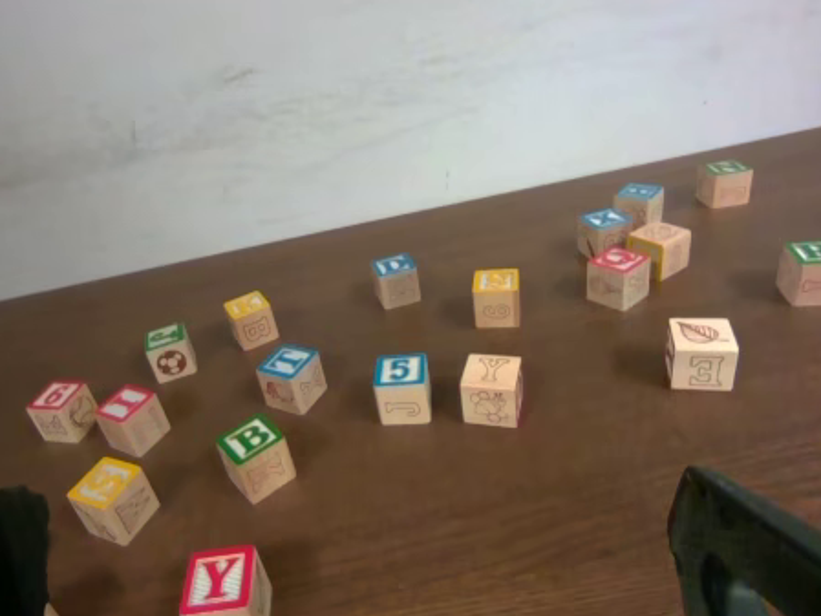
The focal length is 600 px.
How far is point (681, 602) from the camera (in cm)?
8.4
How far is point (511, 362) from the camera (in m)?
0.335
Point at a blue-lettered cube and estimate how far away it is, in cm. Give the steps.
Pixel: (403, 370)
Edges: (401, 356), (404, 423)
Span in the image = √((404 - 401)² + (423 - 356)²) = 67 px
True span ≈ 4.0 cm
Depth = focal length · true span / span in the image = 600 · 4.0 / 67 = 35.8 cm
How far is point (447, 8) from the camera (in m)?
0.529
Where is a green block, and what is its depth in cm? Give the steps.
Pixel: (256, 434)
Edges: (227, 453), (272, 424)
Span in the image = √((272 - 227)² + (453 - 424)²) = 54 px
True span ≈ 2.8 cm
Depth = focal length · true span / span in the image = 600 · 2.8 / 54 = 31.1 cm
